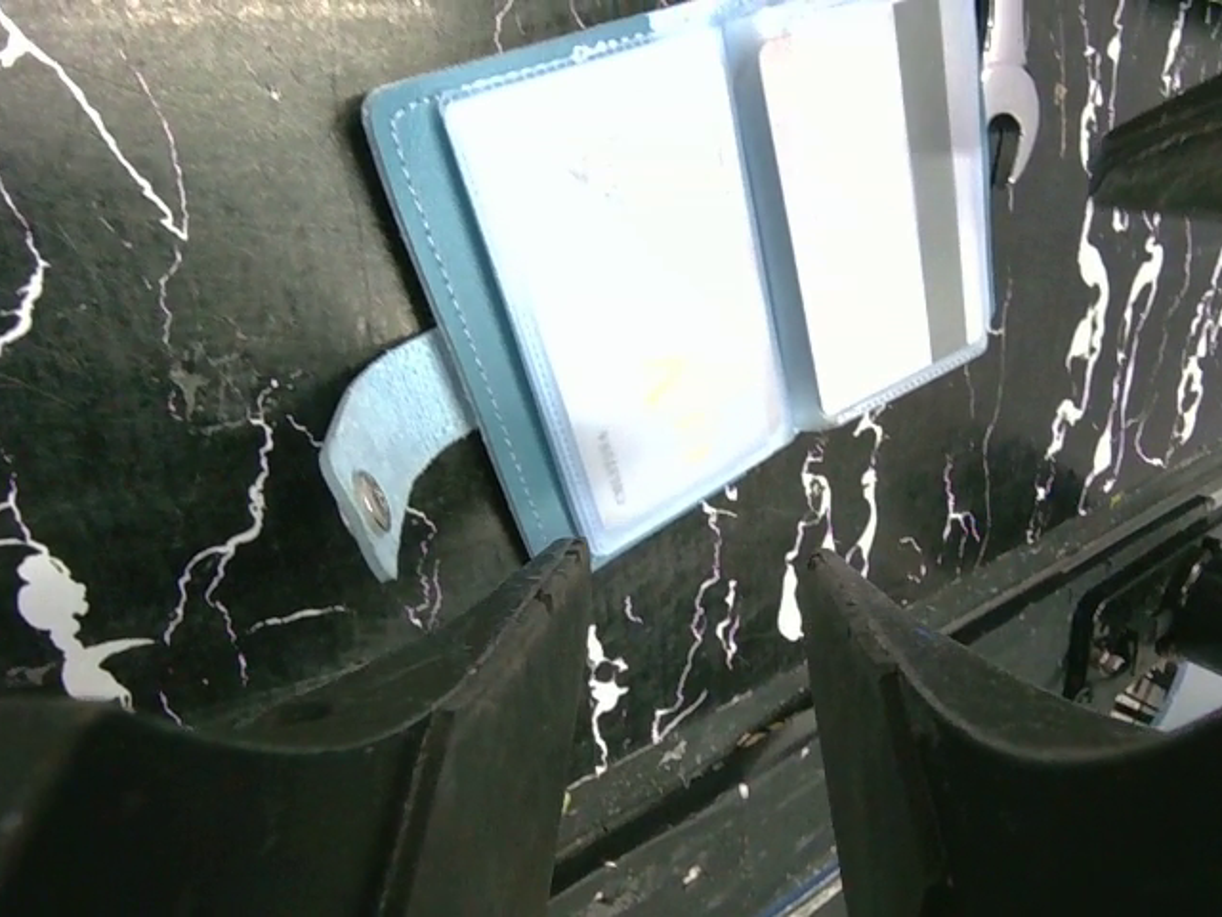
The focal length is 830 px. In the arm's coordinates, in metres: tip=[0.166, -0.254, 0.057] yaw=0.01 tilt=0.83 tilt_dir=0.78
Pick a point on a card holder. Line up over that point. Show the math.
Card holder: at (592, 195)
Spot straight below the gripper: (589, 506)
Gap right in the image ≈ 0.003 m
Gap up in the image ≈ 0.063 m
Image right, in the arm's axes = (cos(yaw), sin(yaw)) = (cos(0.01), sin(0.01)) = (1.000, 0.010)
Image up, in the arm's axes = (-sin(yaw), cos(yaw)) = (-0.010, 1.000)
Move = gap right × image right + gap up × image up = 0.003 × (1.000, 0.010) + 0.063 × (-0.010, 1.000) = (0.002, 0.063) m
Target = tip + move = (0.166, -0.254) + (0.002, 0.063) = (0.168, -0.191) m
Length of the move = √(0.002² + 0.063²) = 0.063 m
Lined up before the move (within 0.02 m)? 0.063 ≥ 0.02, so no
